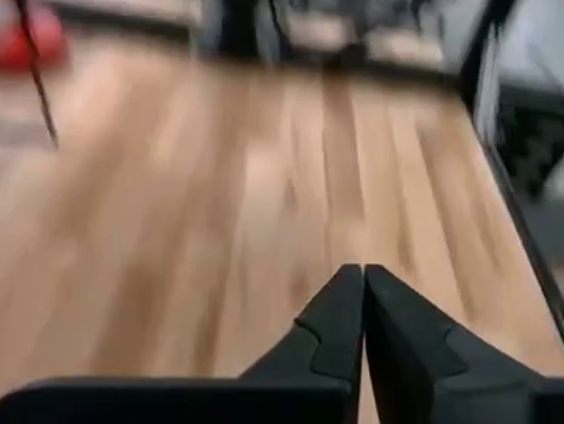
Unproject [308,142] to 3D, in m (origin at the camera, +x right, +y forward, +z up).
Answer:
(0.035, 0.574, 0.086)

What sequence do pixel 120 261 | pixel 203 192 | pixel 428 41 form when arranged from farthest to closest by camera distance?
pixel 428 41 → pixel 203 192 → pixel 120 261

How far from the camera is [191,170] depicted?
0.512m

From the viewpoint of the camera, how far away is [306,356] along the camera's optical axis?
6.3 cm

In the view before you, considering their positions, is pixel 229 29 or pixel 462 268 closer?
pixel 462 268

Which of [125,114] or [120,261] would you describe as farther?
[125,114]

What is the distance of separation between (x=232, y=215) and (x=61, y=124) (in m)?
0.228

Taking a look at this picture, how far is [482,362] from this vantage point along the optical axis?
60mm

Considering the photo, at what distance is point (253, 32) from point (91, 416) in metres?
0.692

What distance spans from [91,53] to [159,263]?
373mm

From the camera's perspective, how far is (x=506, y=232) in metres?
0.508

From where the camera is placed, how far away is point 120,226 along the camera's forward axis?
44.7cm

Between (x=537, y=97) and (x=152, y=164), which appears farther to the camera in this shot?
(x=537, y=97)

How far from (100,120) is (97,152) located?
0.059m

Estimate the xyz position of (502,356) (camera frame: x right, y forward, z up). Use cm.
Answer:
(3.0, 6.1, -2.0)

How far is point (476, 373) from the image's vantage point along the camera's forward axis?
5.7 centimetres

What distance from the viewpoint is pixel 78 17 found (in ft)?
2.284

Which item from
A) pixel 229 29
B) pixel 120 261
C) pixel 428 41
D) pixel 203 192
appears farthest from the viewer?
pixel 428 41

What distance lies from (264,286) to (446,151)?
1.095 ft

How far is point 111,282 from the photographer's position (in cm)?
40.5

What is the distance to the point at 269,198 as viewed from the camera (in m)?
0.498

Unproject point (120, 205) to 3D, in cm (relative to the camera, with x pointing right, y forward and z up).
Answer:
(-15.6, 46.5, 0.6)

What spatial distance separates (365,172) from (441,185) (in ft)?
0.316
